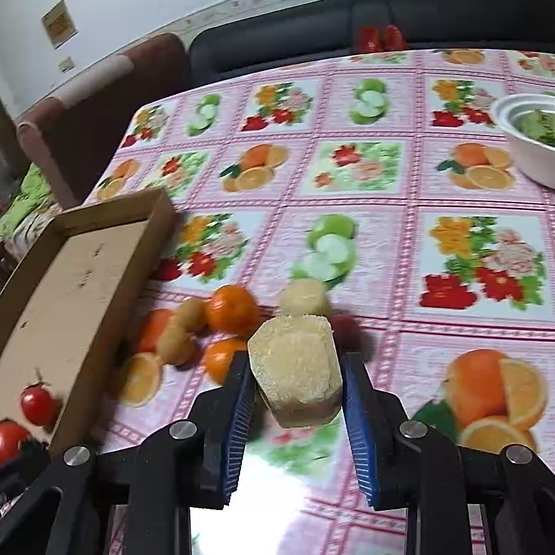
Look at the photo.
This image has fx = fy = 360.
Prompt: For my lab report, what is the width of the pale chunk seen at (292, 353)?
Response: Roughly 2.6 cm.

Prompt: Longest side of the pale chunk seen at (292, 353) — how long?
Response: It measures roughly 3.7 cm.

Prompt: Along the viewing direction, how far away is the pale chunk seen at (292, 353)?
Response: About 11.1 cm from the camera.

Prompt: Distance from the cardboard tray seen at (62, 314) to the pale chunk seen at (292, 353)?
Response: Around 31.9 cm.

